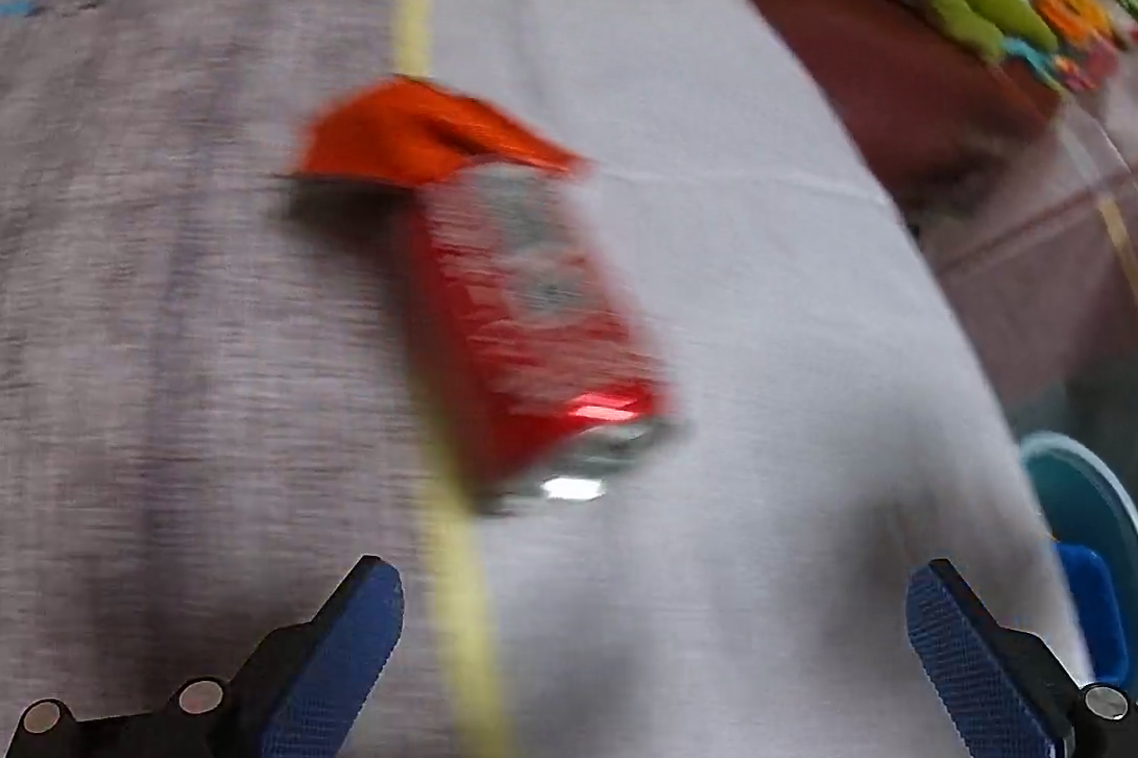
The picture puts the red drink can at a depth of 15.2 cm.
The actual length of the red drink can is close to 10.5 cm.
